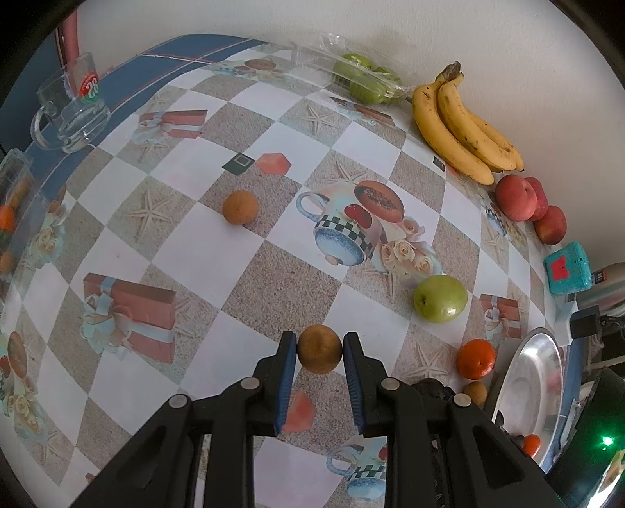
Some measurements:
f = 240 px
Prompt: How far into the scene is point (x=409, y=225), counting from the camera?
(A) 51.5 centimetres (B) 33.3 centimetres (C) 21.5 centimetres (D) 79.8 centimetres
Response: (C)

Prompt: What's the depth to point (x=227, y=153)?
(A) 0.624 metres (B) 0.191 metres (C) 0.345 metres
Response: (B)

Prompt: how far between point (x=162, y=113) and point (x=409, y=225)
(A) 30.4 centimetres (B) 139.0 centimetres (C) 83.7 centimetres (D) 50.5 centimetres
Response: (A)

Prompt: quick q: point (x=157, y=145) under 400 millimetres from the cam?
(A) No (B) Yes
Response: (B)

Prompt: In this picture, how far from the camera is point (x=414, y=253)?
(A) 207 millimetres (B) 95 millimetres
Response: (A)

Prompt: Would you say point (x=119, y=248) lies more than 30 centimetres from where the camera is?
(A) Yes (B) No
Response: (B)

